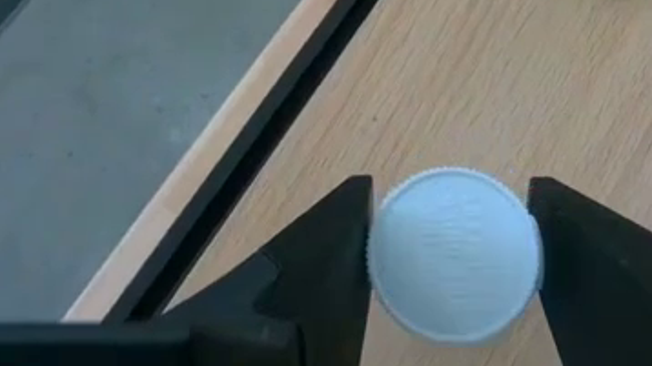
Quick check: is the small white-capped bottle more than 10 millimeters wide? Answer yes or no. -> Yes
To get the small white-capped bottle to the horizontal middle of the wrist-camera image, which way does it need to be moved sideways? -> Left
